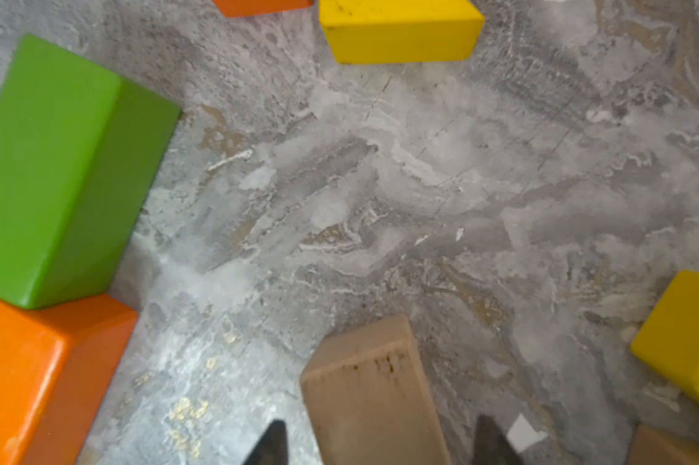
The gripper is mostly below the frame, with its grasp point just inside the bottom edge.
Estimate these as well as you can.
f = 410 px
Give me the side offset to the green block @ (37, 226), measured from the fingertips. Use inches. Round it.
From here, 4 inches left.
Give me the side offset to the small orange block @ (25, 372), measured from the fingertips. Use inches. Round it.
From here, 4 inches left.
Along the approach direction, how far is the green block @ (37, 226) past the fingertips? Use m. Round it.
Around 0.03 metres to go.
